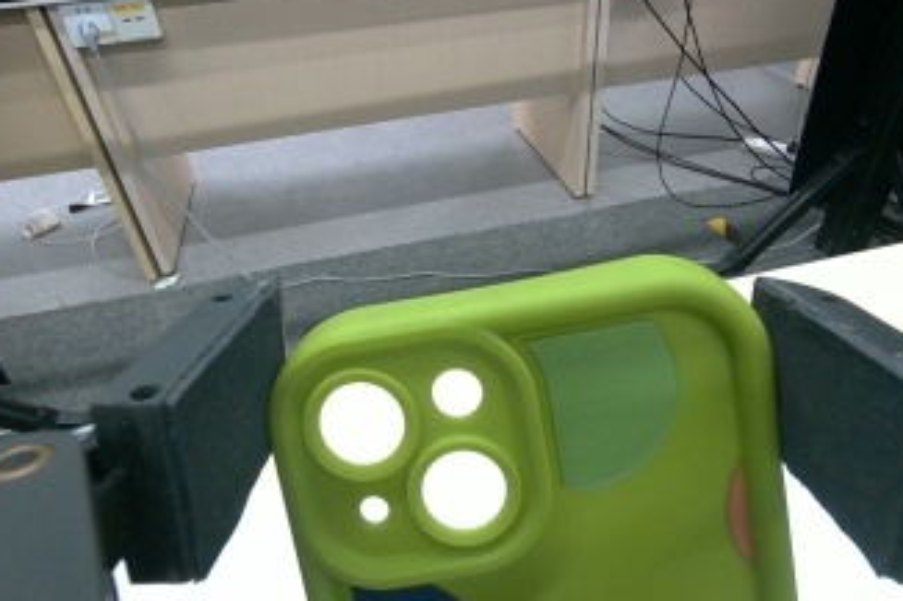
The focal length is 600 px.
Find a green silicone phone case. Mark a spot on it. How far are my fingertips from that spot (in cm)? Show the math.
Where the fingertips would meet: pixel (515, 309), depth ~ 11.4 cm
Green silicone phone case: pixel (602, 361), depth ~ 8.8 cm
Ahead = object depth - fingertip depth = 8.8 - 11.4 = -2.6 cm
Right of the fingertips ~ 1.1 cm
Down from the fingertips ~ 0.6 cm
Distance = sqrt(ahead**2 + right**2 + down**2) = sqrt((-2.6)**2 + 1.1**2 + 0.6**2) = 2.9 cm
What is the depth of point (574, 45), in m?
1.539
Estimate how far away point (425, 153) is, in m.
2.105
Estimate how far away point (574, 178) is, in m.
1.777
